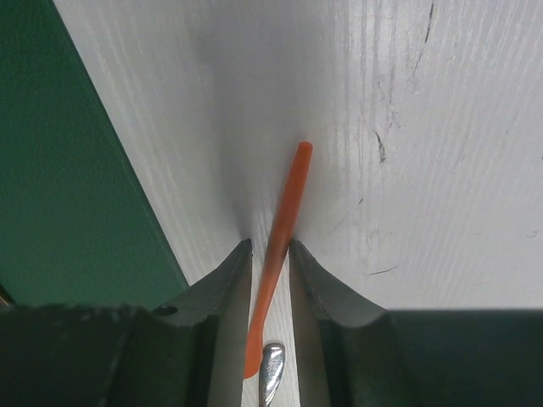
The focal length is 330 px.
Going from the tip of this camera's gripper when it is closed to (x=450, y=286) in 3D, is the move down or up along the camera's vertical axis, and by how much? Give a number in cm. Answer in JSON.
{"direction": "down", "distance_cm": 2.2}

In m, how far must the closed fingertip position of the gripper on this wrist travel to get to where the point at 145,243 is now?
0.057

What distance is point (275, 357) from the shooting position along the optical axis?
0.214 metres

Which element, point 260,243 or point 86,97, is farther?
point 260,243

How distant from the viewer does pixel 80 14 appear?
0.096m

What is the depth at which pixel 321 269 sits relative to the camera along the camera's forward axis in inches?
4.22

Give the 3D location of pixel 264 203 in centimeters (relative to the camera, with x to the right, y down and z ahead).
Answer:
(-0.3, -0.2, 13.7)

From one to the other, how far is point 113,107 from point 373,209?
0.106 meters

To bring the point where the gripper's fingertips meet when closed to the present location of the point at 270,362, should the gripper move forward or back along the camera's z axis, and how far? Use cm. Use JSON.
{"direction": "forward", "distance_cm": 7.0}

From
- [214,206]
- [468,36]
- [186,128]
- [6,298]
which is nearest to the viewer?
[468,36]

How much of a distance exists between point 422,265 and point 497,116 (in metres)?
0.075

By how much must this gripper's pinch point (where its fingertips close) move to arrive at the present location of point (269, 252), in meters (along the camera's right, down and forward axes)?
(0.000, 0.003, 0.004)

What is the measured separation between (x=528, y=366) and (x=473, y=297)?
0.166 metres

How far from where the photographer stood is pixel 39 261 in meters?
0.161

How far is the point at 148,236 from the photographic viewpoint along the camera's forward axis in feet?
0.490

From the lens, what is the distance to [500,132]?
115 millimetres

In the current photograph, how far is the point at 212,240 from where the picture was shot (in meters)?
0.151

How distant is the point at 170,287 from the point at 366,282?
0.331 ft

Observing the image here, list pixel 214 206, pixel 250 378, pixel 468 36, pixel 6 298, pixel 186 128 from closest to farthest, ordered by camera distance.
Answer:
pixel 468 36 → pixel 186 128 → pixel 214 206 → pixel 6 298 → pixel 250 378

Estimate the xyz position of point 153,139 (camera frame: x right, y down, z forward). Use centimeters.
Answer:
(-4.3, -2.5, 12.0)

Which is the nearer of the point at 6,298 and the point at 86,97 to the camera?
the point at 86,97

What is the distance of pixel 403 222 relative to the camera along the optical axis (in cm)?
14.1

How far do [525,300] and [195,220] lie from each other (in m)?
0.174

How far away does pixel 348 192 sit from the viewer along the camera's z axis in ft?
0.434

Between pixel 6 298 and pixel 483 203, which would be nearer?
pixel 483 203

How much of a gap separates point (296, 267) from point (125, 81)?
0.084 meters

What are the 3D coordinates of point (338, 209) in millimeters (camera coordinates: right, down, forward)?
(28, 1, 138)
